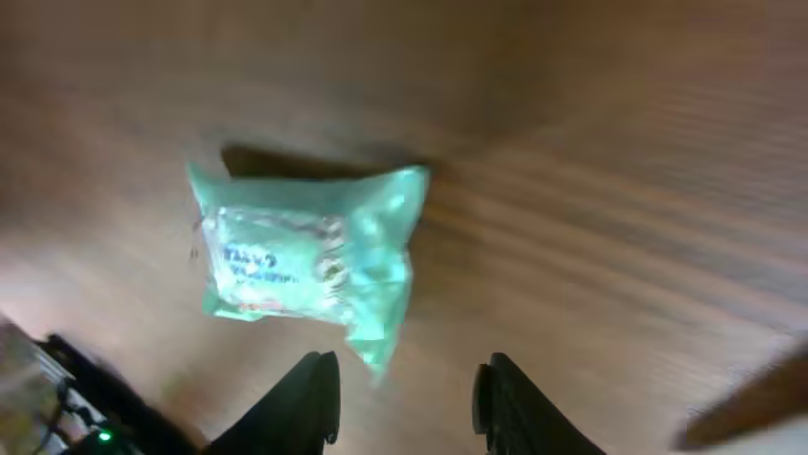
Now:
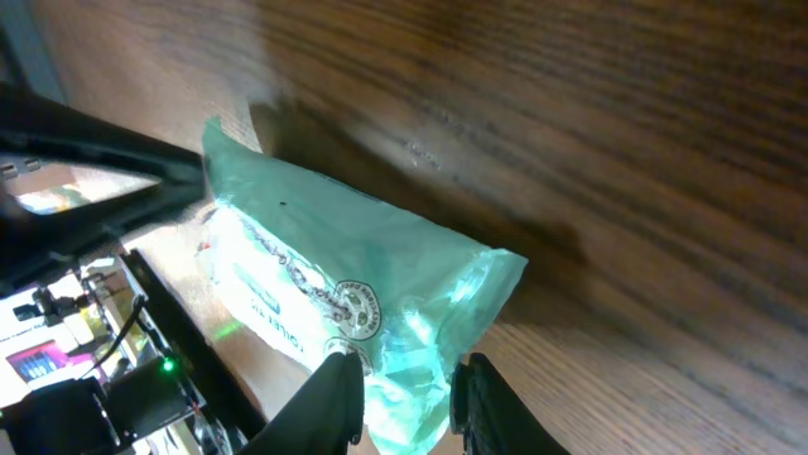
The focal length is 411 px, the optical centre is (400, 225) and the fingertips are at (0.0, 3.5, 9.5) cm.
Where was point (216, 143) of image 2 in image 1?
[202, 179]
